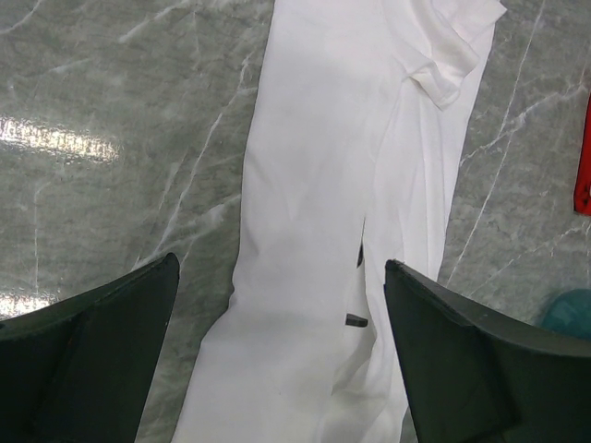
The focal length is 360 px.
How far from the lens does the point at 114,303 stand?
0.098 metres

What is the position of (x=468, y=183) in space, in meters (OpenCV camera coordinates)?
(0.190, -0.044, 0.391)

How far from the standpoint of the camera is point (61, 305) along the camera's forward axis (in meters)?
0.094

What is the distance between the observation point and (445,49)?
33.4 centimetres

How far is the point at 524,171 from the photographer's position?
434 mm

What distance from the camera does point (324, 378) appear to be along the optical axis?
321mm

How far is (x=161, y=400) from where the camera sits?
260 millimetres

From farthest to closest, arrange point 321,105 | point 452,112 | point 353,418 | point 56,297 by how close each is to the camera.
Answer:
point 452,112 > point 353,418 > point 321,105 > point 56,297

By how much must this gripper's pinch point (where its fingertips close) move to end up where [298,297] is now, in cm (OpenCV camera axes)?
(1.0, 4.4, 15.5)

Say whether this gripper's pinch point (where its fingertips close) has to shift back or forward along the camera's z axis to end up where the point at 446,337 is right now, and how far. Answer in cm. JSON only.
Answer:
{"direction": "back", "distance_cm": 6.1}

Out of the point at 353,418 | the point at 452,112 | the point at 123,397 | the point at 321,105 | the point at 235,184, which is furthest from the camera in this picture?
the point at 452,112

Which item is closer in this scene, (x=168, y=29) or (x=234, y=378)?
(x=168, y=29)

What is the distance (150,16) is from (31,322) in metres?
0.231

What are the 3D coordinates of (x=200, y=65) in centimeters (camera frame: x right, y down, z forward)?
(-6.7, -11.3, 25.7)

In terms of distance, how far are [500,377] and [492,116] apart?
412 mm

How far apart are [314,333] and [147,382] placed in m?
0.210

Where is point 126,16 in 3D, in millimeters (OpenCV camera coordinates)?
(-110, -136, 234)

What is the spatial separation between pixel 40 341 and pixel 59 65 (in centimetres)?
21.4

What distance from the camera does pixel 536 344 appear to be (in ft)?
0.210

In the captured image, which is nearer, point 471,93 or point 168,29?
point 168,29

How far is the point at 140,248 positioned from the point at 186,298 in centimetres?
4.9

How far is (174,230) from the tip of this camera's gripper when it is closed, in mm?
134

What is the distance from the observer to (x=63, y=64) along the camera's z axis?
0.724 feet

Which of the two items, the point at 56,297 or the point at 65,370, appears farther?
the point at 56,297

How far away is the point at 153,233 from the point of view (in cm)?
25.1

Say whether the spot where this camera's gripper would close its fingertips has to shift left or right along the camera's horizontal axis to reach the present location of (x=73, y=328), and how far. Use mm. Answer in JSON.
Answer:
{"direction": "left", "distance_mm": 44}

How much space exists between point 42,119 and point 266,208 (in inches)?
6.15
